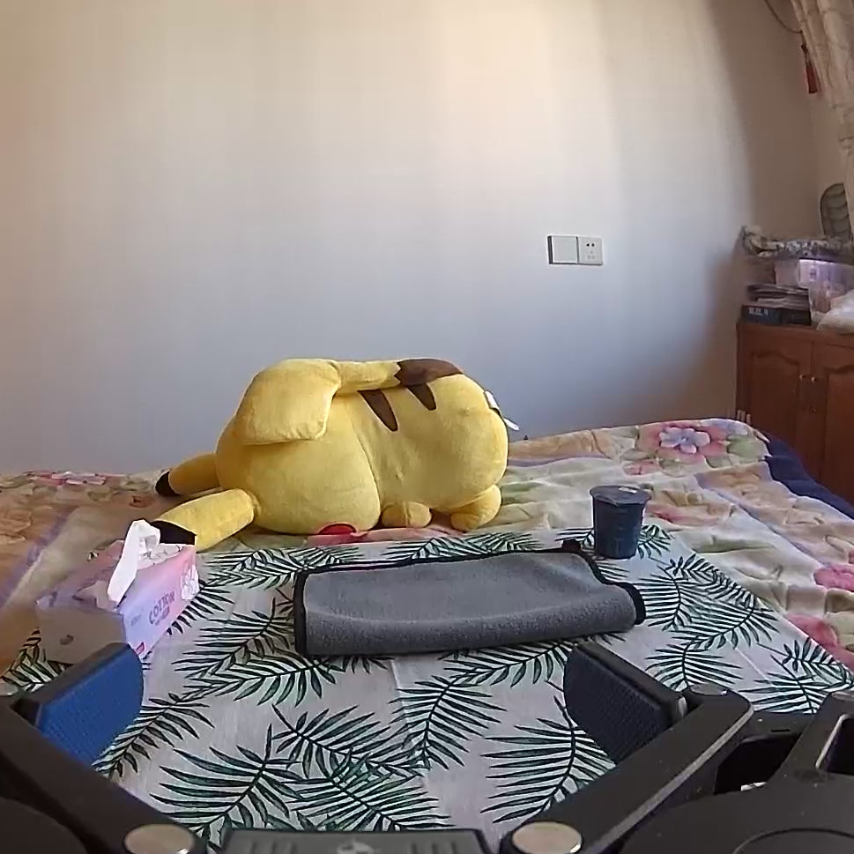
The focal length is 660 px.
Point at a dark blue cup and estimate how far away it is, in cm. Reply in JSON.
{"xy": [617, 520], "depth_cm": 64.3}
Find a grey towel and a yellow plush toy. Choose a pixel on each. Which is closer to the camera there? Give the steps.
Grey towel: pixel (463, 601), depth ≈ 55.5 cm
Yellow plush toy: pixel (352, 449), depth ≈ 81.1 cm
Compare the depths: 55.5 < 81.1
Closer: grey towel
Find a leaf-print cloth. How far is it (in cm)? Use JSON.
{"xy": [352, 733], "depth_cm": 40.3}
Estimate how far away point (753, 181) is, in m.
1.655
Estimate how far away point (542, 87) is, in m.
1.578
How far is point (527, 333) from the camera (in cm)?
179.1
